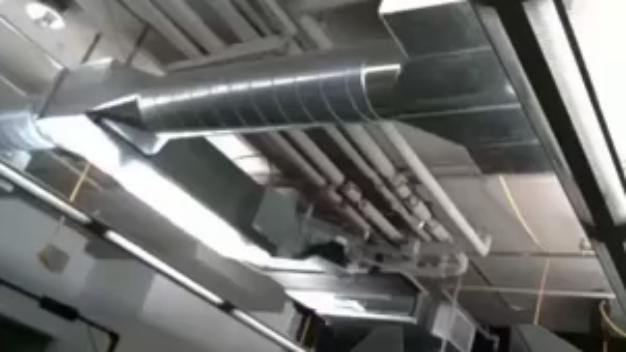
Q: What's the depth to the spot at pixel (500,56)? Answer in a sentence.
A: Relative to the camera, the spot at pixel (500,56) sits at a depth of 1.77 m.
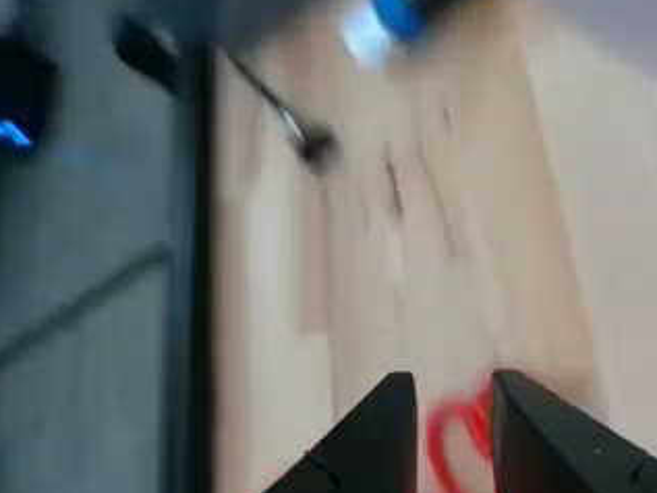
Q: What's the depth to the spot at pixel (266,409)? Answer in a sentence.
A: Relative to the camera, the spot at pixel (266,409) sits at a depth of 0.34 m.
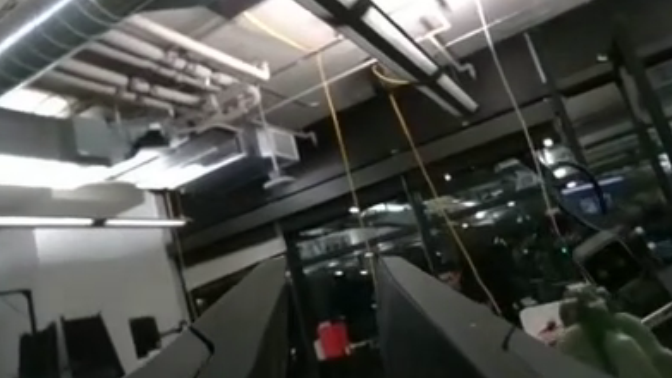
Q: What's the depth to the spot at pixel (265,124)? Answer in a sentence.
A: Relative to the camera, the spot at pixel (265,124) sits at a depth of 5.24 m.
